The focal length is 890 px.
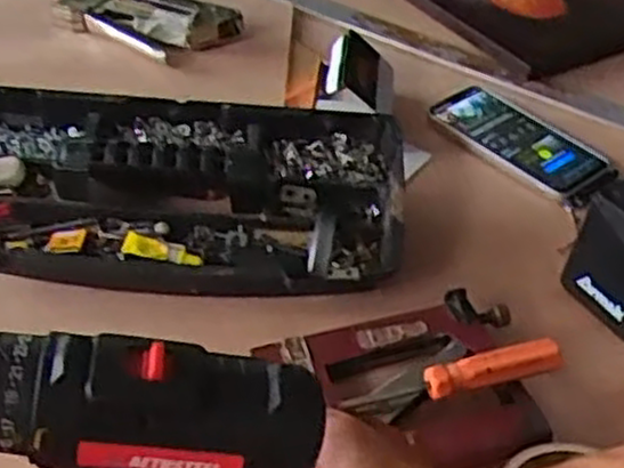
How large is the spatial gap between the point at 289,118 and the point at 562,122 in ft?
0.949

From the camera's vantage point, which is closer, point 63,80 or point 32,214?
point 32,214

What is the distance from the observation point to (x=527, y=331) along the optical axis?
2.096ft

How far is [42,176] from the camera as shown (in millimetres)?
686

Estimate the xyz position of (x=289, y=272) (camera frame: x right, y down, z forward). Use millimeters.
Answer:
(-16, 28, 641)

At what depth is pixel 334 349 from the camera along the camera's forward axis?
0.593 m

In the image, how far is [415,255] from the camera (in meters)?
0.707

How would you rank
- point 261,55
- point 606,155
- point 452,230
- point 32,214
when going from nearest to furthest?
point 32,214, point 452,230, point 606,155, point 261,55

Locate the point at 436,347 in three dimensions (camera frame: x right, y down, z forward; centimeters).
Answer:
(8.4, 7.7, 60.6)

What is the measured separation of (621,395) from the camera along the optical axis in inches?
23.09

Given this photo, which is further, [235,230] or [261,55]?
[261,55]

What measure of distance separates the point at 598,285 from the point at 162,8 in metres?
0.515

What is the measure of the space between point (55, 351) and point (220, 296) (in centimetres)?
32.3

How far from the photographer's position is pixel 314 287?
656mm

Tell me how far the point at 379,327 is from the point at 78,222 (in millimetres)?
239

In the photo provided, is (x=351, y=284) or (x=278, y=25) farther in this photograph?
(x=278, y=25)

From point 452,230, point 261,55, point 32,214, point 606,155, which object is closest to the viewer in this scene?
point 32,214

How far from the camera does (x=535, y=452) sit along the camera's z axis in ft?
1.707

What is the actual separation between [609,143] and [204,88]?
1.289 feet

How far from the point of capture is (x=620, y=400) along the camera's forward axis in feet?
1.917

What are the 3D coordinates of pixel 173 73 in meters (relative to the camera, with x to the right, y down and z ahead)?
(-0.138, -0.160, 0.882)

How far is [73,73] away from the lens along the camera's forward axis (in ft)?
2.835

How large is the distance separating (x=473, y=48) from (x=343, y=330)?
0.462 metres
